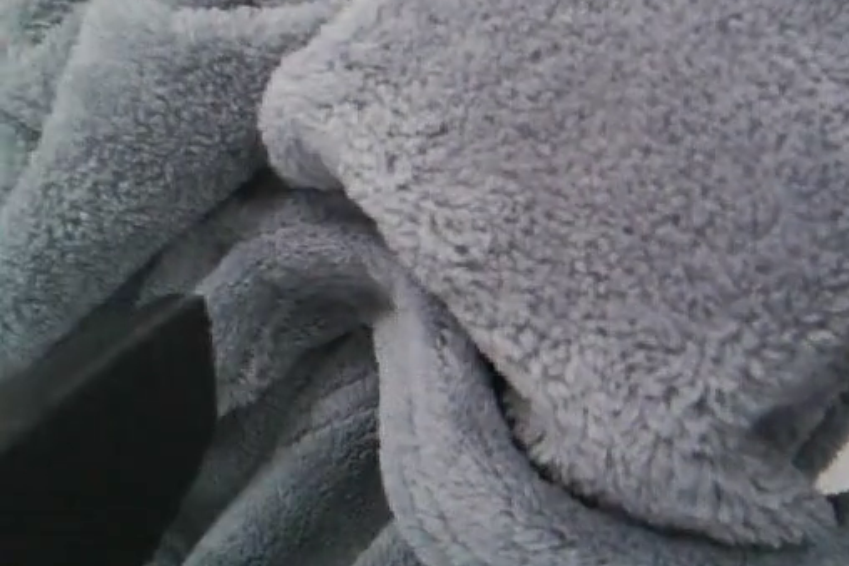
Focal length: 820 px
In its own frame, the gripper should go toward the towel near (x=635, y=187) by 0.01m to the right and 0.03m up.
